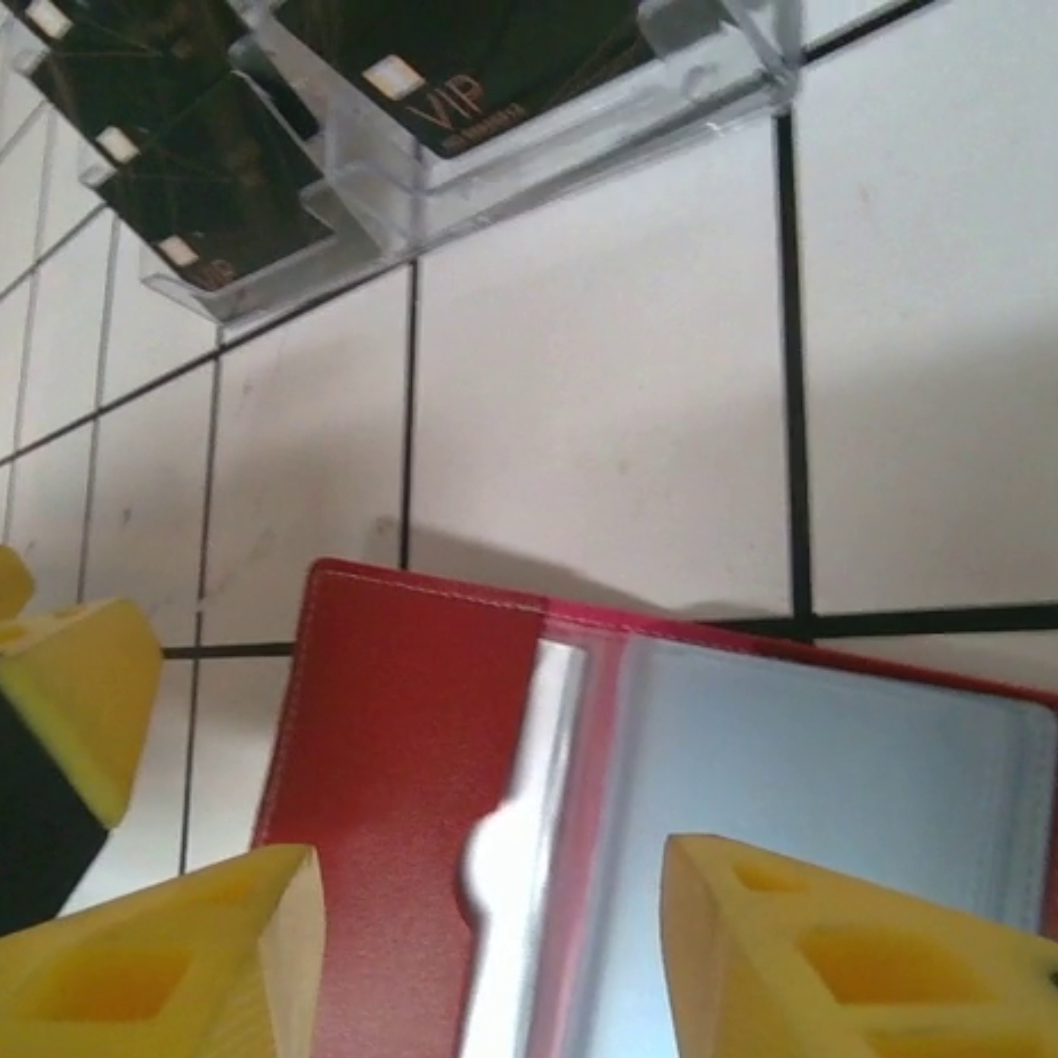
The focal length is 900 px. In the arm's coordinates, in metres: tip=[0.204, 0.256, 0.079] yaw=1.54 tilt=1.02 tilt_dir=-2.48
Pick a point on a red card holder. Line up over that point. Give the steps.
Red card holder: pixel (411, 666)
Where the gripper would land: (806, 849)
Error right in the picture ≈ -0.083 m
Error up in the picture ≈ 0.036 m
Picture right, in the arm's axes = (cos(yaw), sin(yaw)) = (cos(1.54), sin(1.54)) = (0.031, 1.000)
Picture up, in the arm's axes = (-sin(yaw), cos(yaw)) = (-1.000, 0.031)
Move = error right · picture right + error up · picture up = -0.083 · (0.031, 1.000) + 0.036 · (-1.000, 0.031) = (-0.039, -0.082) m
Goal = tip + move = (0.204, 0.256) + (-0.039, -0.082) = (0.165, 0.174) m
Length of the move = √((-0.039)² + (-0.082)²) = 0.091 m
Lined up to begin with (within 0.02 m)? 0.091 ≥ 0.02, so no
